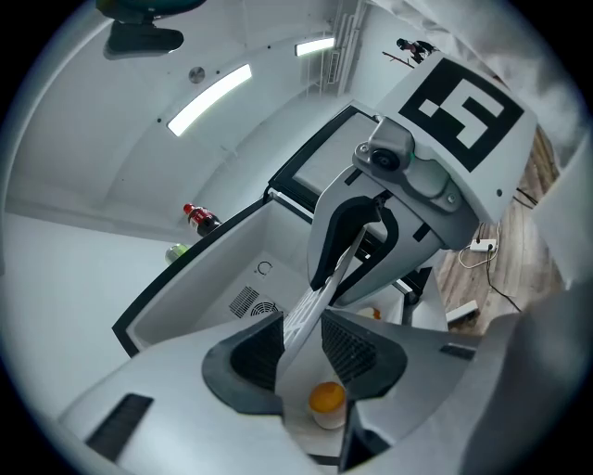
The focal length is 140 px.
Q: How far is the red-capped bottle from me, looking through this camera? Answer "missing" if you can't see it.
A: 11.3 in
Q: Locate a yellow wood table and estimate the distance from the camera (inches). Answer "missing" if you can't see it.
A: missing
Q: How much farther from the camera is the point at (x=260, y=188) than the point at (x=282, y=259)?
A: 92.9 in
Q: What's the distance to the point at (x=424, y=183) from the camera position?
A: 3.2 in
